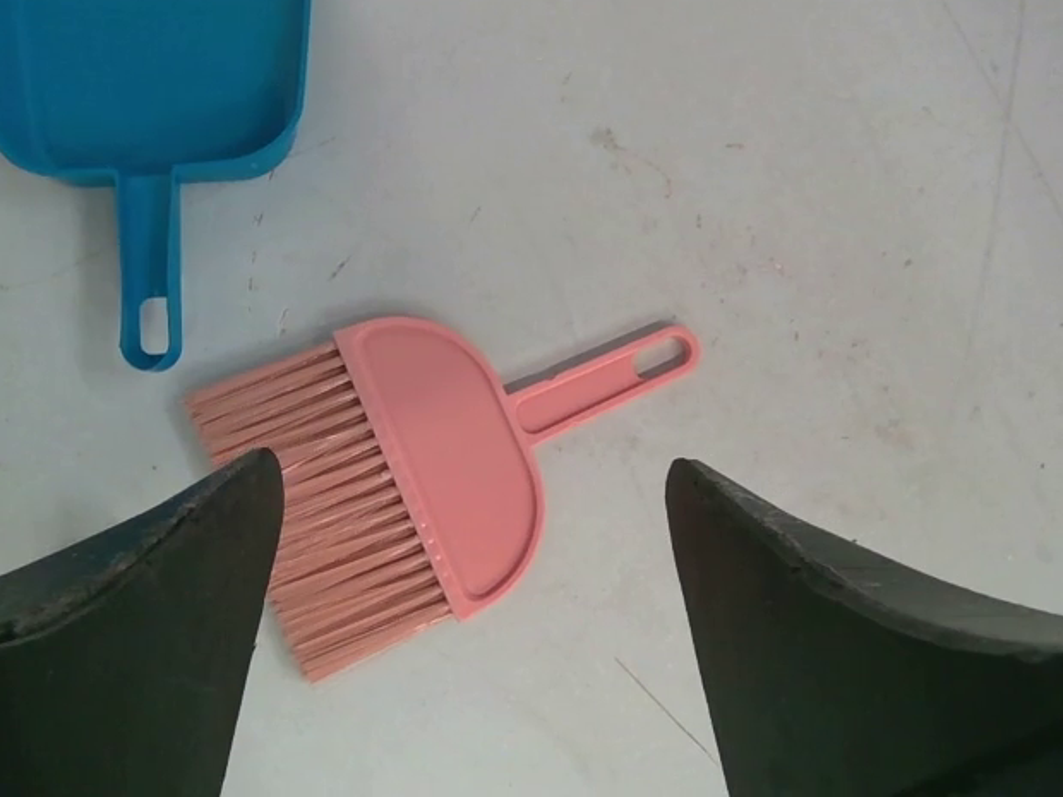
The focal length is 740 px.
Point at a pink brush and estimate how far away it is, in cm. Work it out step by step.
Pixel: (390, 420)
Edges: (419, 321), (525, 570)
Span in the image = √((525 - 419)² + (570 - 321)²) = 271 px
Real span ≈ 10.5 cm
Depth = focal length × real span / span in the image = 740 × 10.5 / 271 = 28.7 cm
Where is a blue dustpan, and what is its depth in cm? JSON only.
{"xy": [143, 64], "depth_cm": 29.3}
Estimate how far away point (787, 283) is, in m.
0.309
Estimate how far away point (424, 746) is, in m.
0.282
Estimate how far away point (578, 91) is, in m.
0.308
